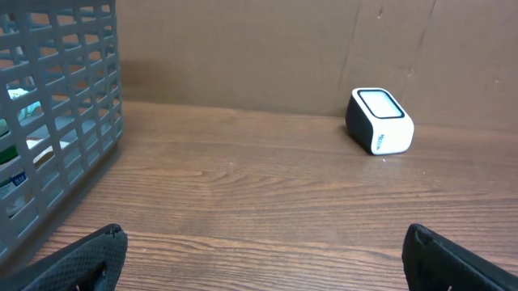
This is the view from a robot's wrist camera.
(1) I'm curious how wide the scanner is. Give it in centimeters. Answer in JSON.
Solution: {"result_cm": 12.0}
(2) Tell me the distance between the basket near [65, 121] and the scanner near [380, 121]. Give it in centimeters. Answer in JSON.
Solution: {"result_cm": 45.6}
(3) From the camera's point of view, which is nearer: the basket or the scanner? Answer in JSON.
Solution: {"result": "basket"}
